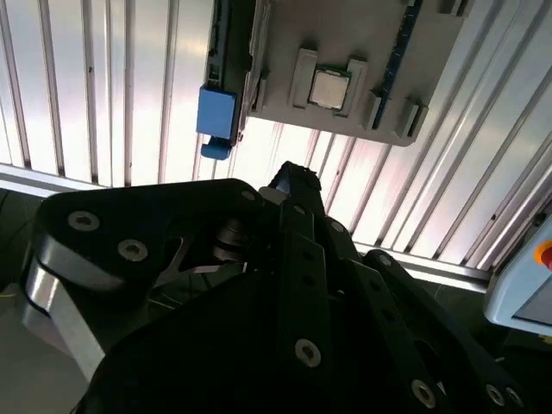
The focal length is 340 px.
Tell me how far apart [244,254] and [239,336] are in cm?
4.4

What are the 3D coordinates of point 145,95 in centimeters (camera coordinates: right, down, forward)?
(-13.4, -11.5, 35.5)

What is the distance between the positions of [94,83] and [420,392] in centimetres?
39.6

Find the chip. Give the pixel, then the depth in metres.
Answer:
(328,86), 0.324 metres

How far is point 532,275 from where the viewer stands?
399 mm

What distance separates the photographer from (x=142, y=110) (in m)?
0.364

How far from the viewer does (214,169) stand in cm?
39.6

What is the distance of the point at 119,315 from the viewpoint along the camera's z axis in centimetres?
6.9

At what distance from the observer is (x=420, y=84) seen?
0.326m

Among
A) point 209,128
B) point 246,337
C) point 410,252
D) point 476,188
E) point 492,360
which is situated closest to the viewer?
point 246,337

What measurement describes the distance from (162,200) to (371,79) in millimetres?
290

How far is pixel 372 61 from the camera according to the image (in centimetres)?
31.7

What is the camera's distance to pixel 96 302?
69 millimetres

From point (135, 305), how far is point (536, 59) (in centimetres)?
40.0

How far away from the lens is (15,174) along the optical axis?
41.2 cm

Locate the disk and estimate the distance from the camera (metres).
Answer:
(215,111), 0.197 metres

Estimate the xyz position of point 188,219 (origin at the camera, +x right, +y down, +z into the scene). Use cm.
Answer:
(-2.3, 0.4, 9.2)

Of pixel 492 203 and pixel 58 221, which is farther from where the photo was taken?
pixel 492 203

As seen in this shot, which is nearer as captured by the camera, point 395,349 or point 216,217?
point 395,349
